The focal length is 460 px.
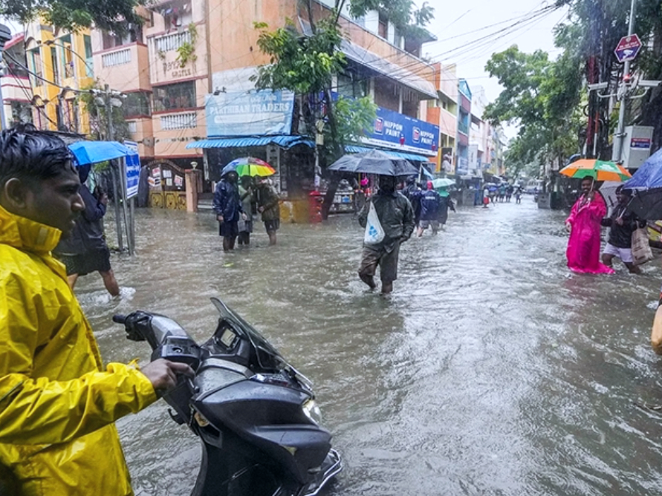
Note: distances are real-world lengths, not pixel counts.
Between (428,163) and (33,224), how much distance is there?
2636 centimetres

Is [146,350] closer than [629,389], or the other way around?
[629,389]

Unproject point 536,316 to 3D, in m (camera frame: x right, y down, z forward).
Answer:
(2.47, 0.83, 5.46)

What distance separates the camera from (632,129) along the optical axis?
10.2 meters

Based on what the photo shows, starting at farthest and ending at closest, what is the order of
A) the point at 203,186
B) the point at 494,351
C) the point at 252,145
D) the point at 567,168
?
1. the point at 203,186
2. the point at 252,145
3. the point at 567,168
4. the point at 494,351

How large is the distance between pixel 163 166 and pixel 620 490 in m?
21.8

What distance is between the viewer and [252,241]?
36.7 feet

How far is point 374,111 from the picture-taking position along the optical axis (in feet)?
55.2

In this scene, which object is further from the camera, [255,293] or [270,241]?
[270,241]

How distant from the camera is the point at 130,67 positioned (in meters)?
20.9

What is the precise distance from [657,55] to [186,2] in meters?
17.0

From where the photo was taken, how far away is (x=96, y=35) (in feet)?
75.6

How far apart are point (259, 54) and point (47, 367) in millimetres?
17726

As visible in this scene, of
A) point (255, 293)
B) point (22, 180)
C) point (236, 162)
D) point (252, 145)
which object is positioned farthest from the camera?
point (252, 145)

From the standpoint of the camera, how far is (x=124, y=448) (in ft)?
9.46

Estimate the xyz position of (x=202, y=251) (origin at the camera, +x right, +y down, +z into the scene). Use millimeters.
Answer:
(-2672, 71, 9857)

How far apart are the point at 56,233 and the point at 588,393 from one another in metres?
3.70

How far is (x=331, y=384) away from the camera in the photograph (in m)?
3.70

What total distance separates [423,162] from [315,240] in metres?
14.2

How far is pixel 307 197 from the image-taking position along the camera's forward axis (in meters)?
15.8

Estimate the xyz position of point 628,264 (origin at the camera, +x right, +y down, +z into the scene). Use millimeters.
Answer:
(4893, 274, 7384)

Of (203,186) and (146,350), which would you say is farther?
(203,186)

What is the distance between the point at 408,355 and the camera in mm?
4309
